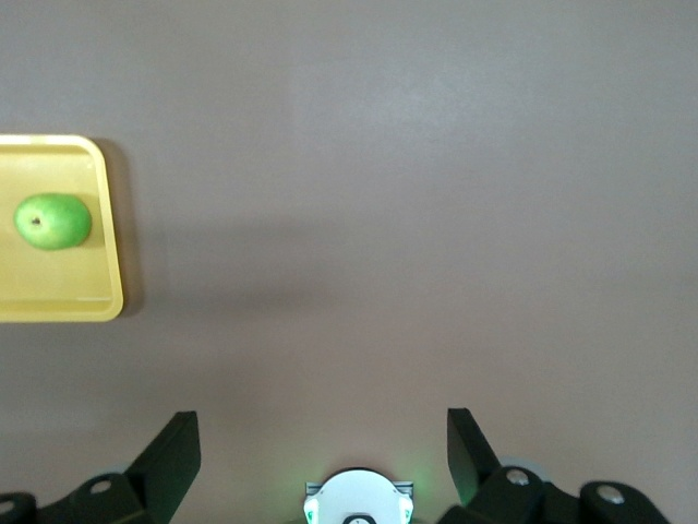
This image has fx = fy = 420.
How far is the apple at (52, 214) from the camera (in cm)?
56.0
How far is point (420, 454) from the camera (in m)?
0.718
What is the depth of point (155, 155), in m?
0.592
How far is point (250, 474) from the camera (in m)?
0.726
